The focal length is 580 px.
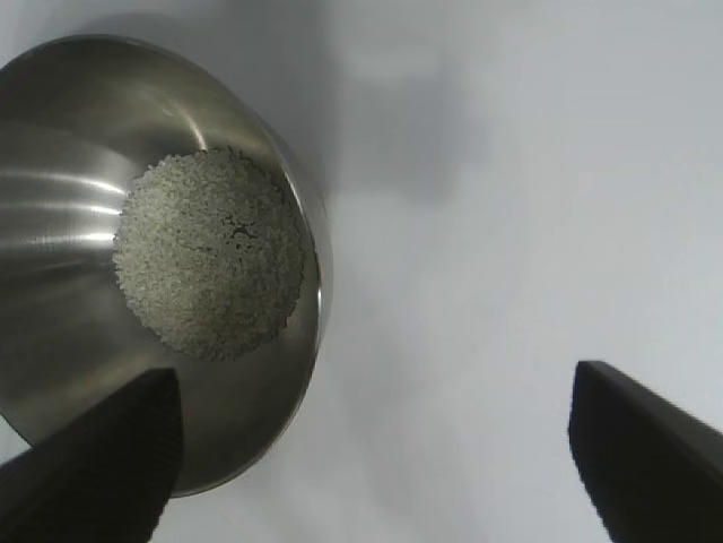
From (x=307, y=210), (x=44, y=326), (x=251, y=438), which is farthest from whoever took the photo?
(x=44, y=326)

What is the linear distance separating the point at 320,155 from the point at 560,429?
180mm

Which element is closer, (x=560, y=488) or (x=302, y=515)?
(x=560, y=488)

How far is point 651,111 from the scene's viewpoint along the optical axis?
10.11 inches

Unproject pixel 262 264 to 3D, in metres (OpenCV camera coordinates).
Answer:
(-0.055, 0.003, 0.307)

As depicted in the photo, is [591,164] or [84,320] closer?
[591,164]

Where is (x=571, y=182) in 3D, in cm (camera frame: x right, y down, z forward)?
(9.5, -3.5, 26.8)

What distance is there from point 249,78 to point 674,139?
20.7 cm

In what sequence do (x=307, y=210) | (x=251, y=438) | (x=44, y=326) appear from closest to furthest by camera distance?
(x=307, y=210)
(x=251, y=438)
(x=44, y=326)

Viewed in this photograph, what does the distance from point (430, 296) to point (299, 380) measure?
0.084 meters

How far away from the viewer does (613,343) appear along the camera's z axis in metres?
0.270

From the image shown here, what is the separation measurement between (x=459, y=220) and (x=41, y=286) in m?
0.211

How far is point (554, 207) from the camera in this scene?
271 millimetres

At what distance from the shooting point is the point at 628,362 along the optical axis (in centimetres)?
26.9

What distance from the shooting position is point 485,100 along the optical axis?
0.902 feet

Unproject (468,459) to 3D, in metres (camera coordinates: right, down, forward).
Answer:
(0.052, 0.101, 0.294)

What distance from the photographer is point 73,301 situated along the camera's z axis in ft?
0.999

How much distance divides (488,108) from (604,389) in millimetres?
195

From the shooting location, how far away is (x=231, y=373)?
0.302 metres

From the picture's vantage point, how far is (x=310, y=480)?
12.53 inches

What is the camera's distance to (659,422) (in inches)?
3.62

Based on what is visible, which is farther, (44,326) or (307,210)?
(44,326)

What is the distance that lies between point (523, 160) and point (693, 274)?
0.089 metres
